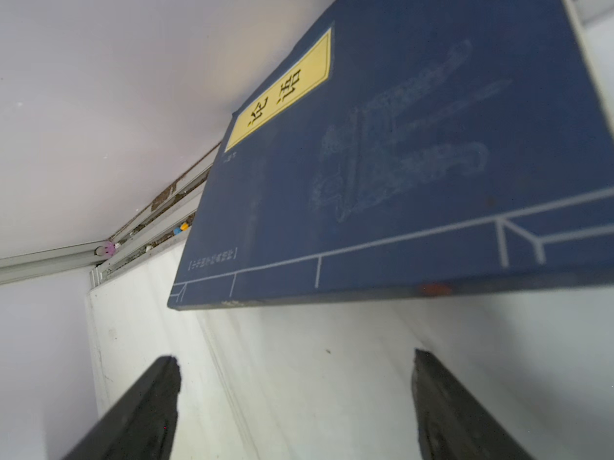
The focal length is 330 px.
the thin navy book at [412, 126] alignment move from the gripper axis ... 3 centimetres to the right, then 6 centimetres up.
